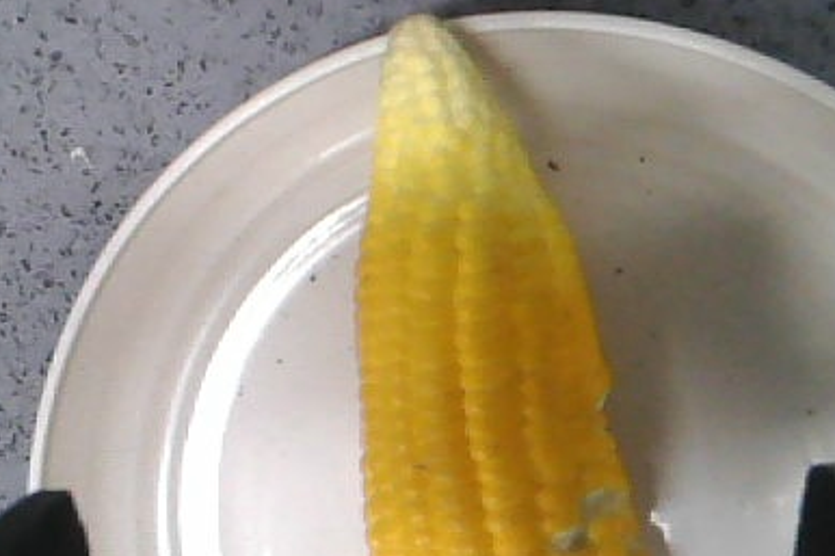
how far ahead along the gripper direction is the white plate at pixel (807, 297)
It's 78 mm.
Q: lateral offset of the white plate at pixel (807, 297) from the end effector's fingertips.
67 mm right, more or less.
